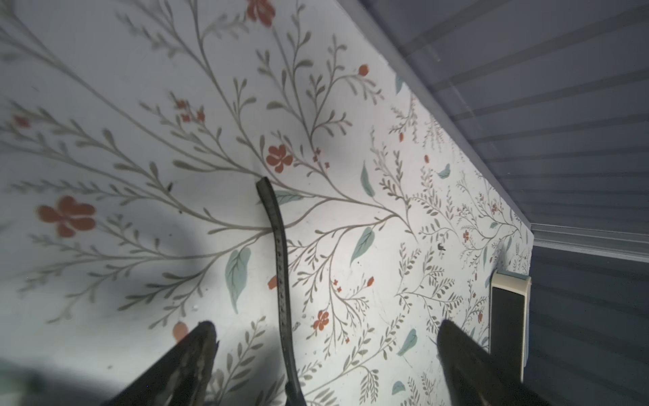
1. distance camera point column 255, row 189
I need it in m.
0.126 m, roughly.
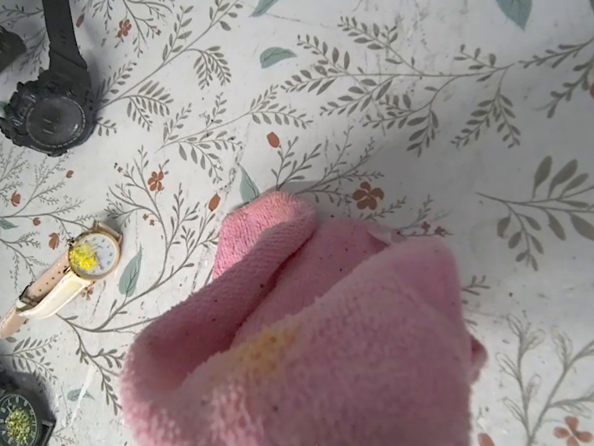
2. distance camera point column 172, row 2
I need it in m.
0.295 m, roughly.
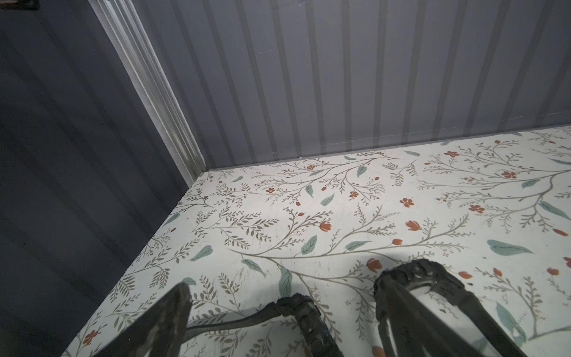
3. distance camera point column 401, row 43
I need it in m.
0.334 m, roughly.
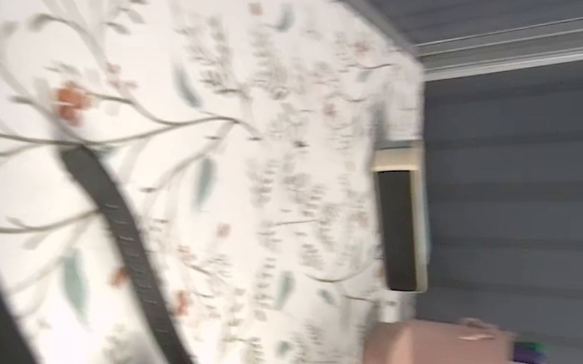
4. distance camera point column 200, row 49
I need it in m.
0.254 m, roughly.
